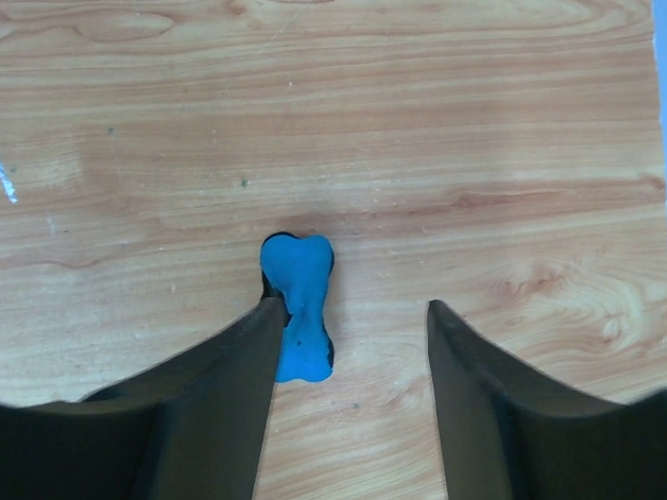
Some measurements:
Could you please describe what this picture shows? The picture shows a small blue and black bone-shaped object lying on a wood-grain surface, with two dark gripper fingers reaching in from the bottom edge.
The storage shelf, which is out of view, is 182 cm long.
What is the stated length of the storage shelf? The storage shelf is stated to be 182 cm long.
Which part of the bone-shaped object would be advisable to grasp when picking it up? Its narrow middle section.
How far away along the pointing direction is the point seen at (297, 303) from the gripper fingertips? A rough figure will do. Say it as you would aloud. Four centimetres.
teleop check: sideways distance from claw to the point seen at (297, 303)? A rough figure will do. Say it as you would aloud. Three centimetres to the left.
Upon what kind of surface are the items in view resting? On a wood-grain surface.
